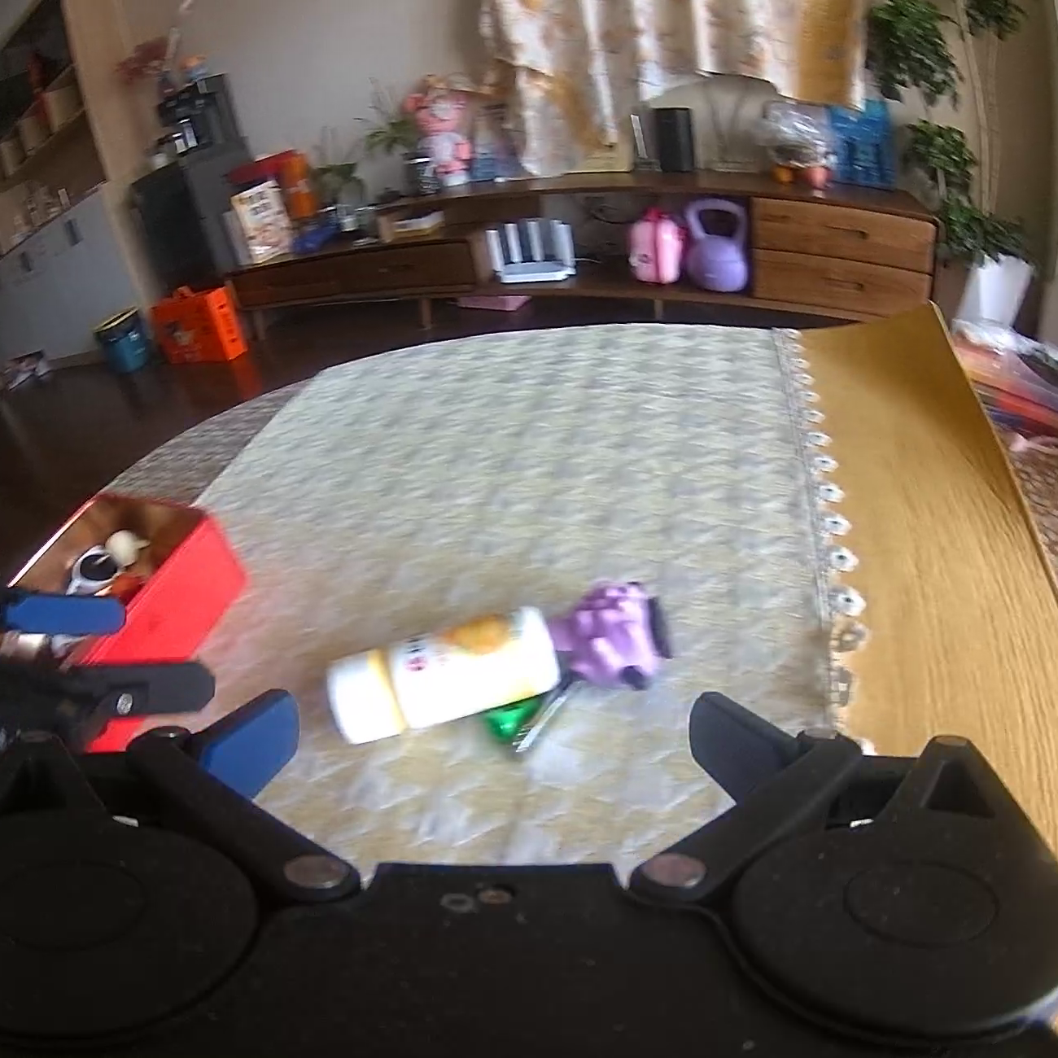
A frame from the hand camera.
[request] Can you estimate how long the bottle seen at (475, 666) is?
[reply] Approximately 11.0 cm
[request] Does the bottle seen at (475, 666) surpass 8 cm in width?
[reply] Nope
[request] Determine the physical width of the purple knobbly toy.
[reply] Approximately 5.4 cm
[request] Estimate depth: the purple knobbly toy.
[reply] Approximately 27.6 cm
